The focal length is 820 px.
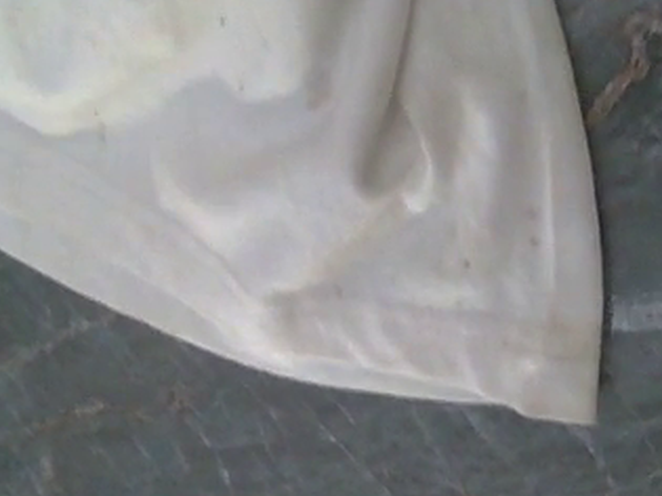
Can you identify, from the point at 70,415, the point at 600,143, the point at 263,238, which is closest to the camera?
the point at 600,143

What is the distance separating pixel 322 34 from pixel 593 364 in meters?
0.088

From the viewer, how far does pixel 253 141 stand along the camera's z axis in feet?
0.611

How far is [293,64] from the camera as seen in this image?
0.554 feet

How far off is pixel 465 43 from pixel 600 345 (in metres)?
0.069

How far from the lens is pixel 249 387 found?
22.7 centimetres

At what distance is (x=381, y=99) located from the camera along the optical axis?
166 millimetres

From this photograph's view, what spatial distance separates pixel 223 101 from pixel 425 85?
0.160 ft

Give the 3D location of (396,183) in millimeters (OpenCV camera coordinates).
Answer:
(14, -13, 172)

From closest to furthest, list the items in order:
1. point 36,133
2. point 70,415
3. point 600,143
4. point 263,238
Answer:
point 600,143 → point 263,238 → point 36,133 → point 70,415

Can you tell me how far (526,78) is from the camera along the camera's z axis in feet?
0.523

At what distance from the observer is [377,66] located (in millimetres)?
163

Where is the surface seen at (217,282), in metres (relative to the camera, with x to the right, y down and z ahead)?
(-0.028, 0.009, 0.208)

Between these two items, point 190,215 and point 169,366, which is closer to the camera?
point 190,215

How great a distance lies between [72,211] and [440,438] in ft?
0.376

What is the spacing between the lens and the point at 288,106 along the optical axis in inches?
6.95

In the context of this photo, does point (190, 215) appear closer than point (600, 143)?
No

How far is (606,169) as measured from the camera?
0.530 feet

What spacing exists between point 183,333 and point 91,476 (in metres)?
0.081

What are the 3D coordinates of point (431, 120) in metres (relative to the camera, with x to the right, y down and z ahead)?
(0.021, -0.026, 0.168)

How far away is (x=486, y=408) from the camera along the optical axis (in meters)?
0.193

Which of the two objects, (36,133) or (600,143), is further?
(36,133)

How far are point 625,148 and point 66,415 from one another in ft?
0.643
